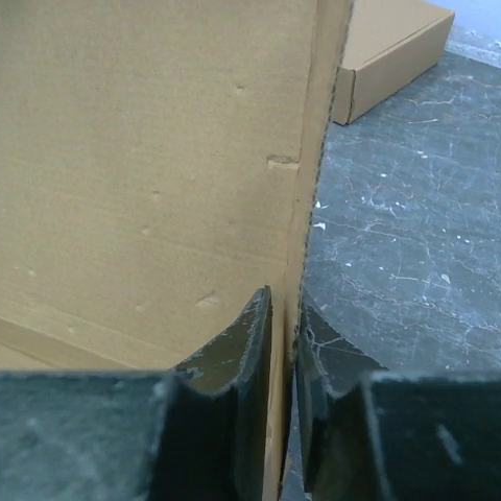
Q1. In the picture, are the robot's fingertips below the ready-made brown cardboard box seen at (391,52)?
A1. Yes.

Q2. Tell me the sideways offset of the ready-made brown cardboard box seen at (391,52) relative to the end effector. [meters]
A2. About 0.111 meters right, I think.

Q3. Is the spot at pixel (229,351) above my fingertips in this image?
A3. No.

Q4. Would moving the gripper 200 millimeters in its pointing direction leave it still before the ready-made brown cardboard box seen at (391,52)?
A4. Yes.

